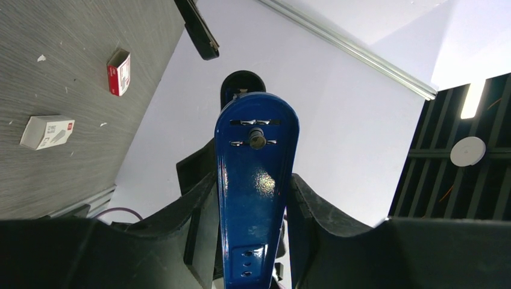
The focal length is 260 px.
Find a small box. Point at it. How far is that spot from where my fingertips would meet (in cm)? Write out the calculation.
Where the fingertips would meet: at (250, 177), depth: about 14.9 cm
Small box: at (48, 129), depth: about 25.8 cm
Ahead = object depth - fingertip depth = 25.8 - 14.9 = 10.9 cm
Right of the fingertips: about -20.5 cm
Down from the fingertips: about -3.4 cm
Total distance = sqrt(ahead^2 + right^2 + down^2) = sqrt(10.9^2 + (-20.5)^2 + (-3.4)^2) = 23.5 cm
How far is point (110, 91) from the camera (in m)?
0.413
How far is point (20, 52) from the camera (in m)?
0.206
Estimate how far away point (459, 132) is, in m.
1.921
